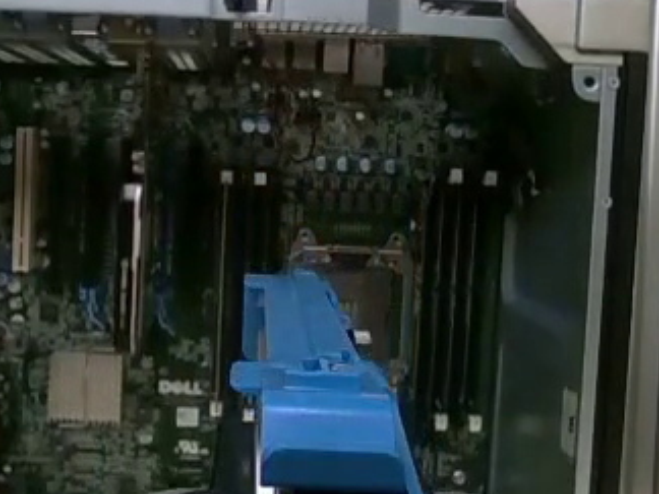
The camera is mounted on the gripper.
In this photo, does the spot at pixel column 499, row 47 lie less than 0.26 metres from the point the shot was taken from? Write 1 for yes and 0 for no.
0
In this photo, does the spot at pixel column 576, row 74 lie less than 0.2 metres from the point the shot was taken from? Write 1 for yes and 0 for no.
0
In this photo, does the spot at pixel column 562, row 470 lie less than 0.7 metres from the point the shot was taken from? Write 1 for yes and 0 for no.
1
In this photo, does the spot at pixel column 468, row 249 lie less than 0.2 metres from the point the shot was taken from? Write 1 for yes and 0 for no.
0
In this photo, does the spot at pixel column 517, row 175 lie less than 0.23 metres from the point the shot was taken from? Write 1 for yes and 0 for no.
0
In this photo, does the spot at pixel column 383, row 84 lie less than 0.6 metres from the point the shot was taken from? Write 1 for yes and 0 for no.
1
If I'm looking through this camera, how far away is the spot at pixel column 47, row 204 in metres? Just the number.
0.476
From the spot at pixel column 562, row 470, how far is the spot at pixel column 468, row 249 in metres? Just the number.
0.148
